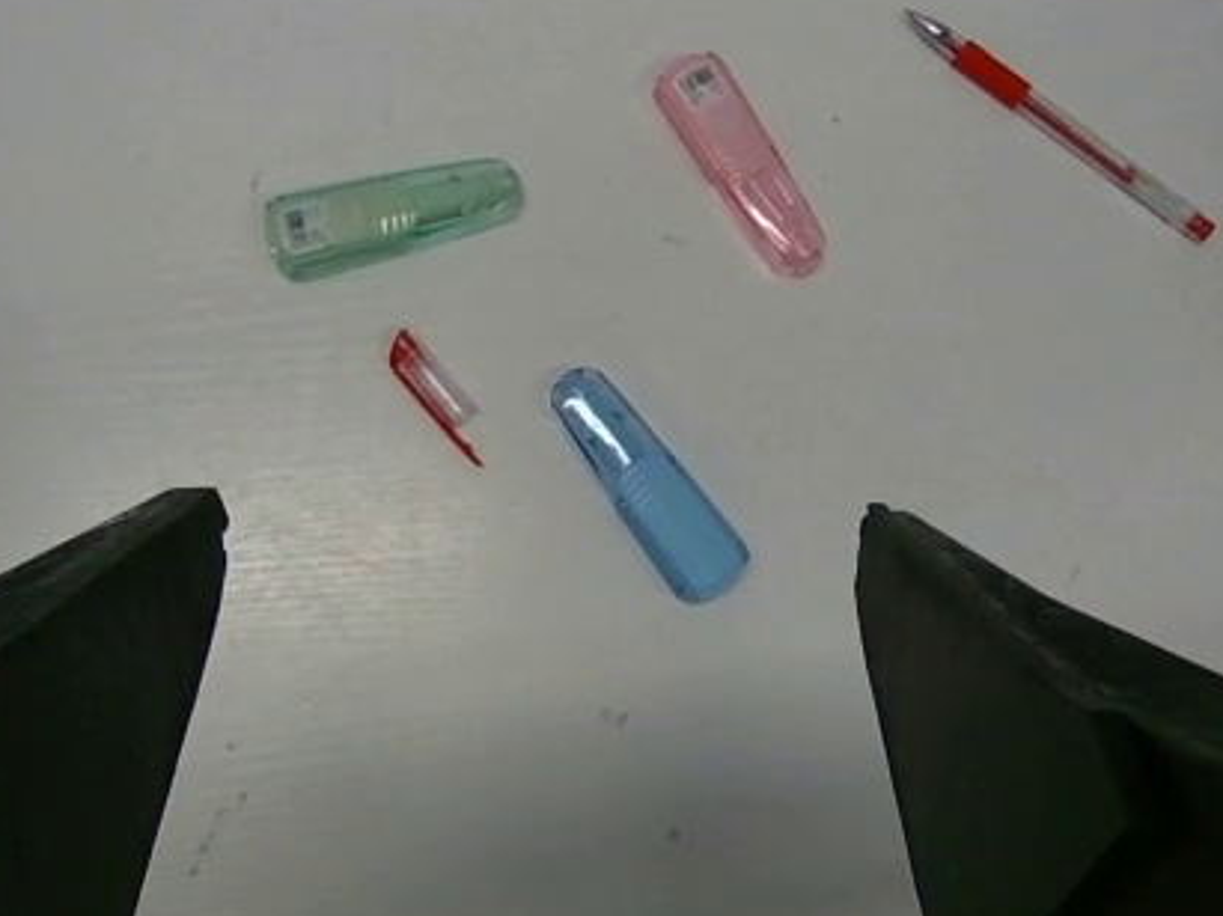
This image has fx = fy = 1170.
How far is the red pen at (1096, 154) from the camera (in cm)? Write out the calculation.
Actual size ≈ 13.7 cm
Edges: (906, 12), (1206, 237)
Size in pixels = √((1206 − 906)² + (237 − 12)²) = 375 px
Distance = focal length × actual size / size in pixels = 1170 × 13.7 / 375 = 42.7 cm
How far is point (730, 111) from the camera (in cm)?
40.3
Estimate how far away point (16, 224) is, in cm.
38.0
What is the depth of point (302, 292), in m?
0.385
